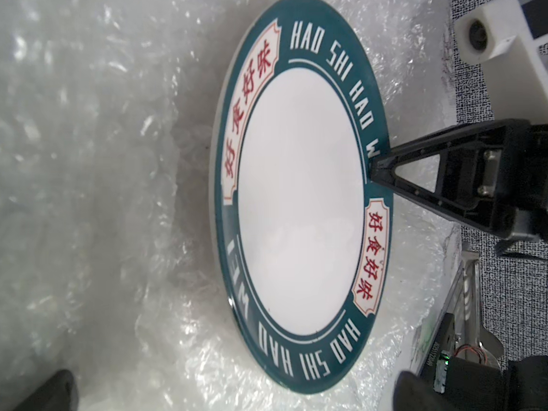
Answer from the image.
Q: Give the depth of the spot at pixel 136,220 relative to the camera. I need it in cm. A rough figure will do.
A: 10
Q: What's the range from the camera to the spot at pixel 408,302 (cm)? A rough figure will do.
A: 36
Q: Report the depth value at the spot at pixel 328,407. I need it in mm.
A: 218
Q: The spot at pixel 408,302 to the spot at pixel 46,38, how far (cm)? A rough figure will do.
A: 37
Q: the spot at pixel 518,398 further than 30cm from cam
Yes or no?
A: yes
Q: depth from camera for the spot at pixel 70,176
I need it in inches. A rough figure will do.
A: 3
